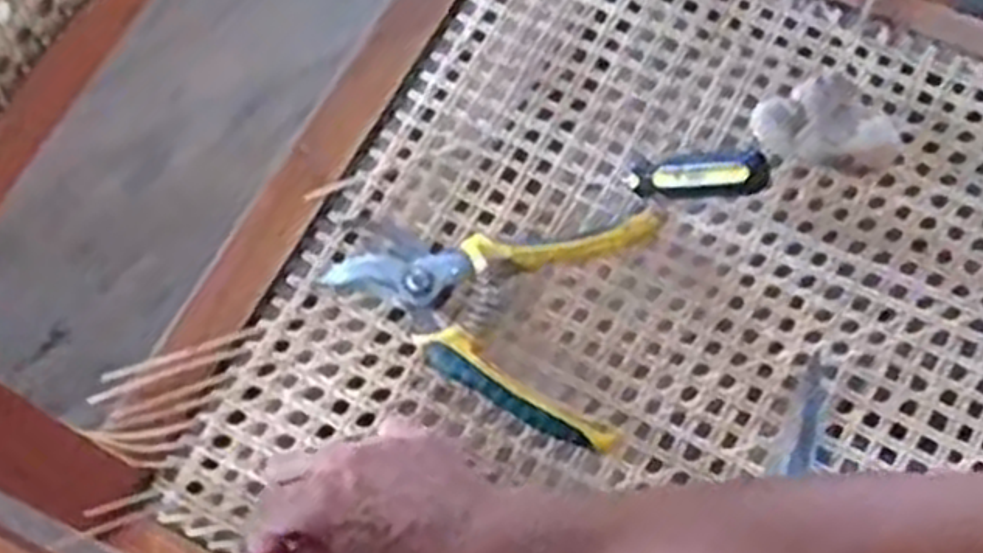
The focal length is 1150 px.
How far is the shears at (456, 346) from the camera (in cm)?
63.5
